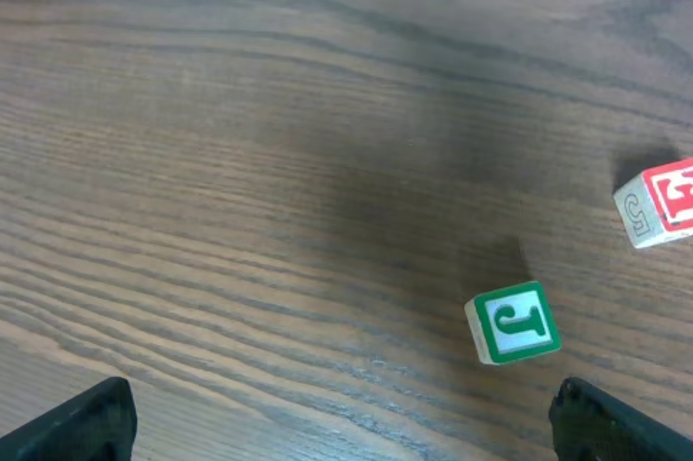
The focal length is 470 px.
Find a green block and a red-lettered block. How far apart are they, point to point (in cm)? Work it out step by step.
Green block: at (509, 313), depth ≈ 19.7 cm
Red-lettered block: at (673, 203), depth ≈ 19.9 cm
Gap across the image ≈ 8.6 cm
Depth gap = 19.9 - 19.7 = 0.2 cm
Straight-line distance = √(gap across the image² + depth gap²) = √(8.6² + 0.2²) = 8.6 cm
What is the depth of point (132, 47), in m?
0.29
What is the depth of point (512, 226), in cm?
23.5
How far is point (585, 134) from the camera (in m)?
0.24
